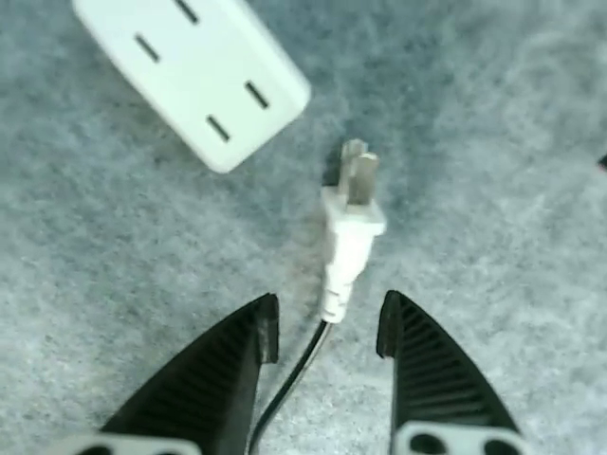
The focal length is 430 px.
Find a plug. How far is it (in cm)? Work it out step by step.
Position in the image: (355, 217)
Opposite edges: (327, 231), (383, 231)
Apparent size = 383 - 327 = 56 px
True size ≈ 1.5 cm
Depth = focal length × true size / apparent size = 430 × 1.5 / 56 = 11.5 cm
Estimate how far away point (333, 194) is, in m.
0.12
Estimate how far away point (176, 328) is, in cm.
14.5
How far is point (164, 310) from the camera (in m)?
0.14
